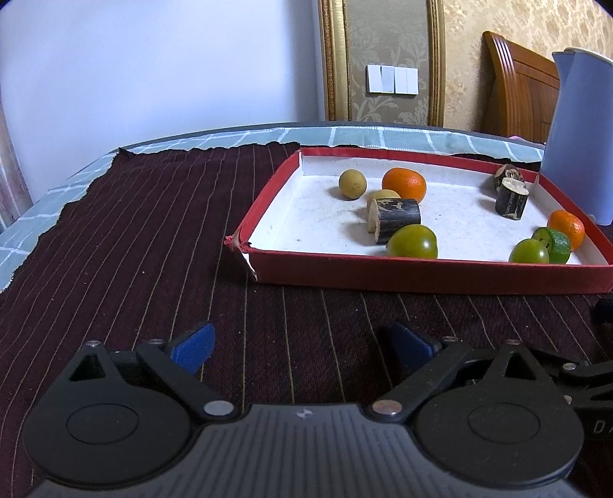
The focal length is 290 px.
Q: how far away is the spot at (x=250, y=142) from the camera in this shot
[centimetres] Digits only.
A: 50.0
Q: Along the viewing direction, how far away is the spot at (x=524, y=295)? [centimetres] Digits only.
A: 16.2
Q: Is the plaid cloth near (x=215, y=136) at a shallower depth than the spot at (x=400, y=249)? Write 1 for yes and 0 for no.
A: 0
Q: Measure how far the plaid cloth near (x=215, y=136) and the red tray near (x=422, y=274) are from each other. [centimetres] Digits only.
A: 56.4
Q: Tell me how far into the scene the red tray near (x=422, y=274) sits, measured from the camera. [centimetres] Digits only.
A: 16.1
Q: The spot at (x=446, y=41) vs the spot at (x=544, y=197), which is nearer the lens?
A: spot at (x=544, y=197)
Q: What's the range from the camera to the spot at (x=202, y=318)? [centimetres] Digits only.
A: 17.4
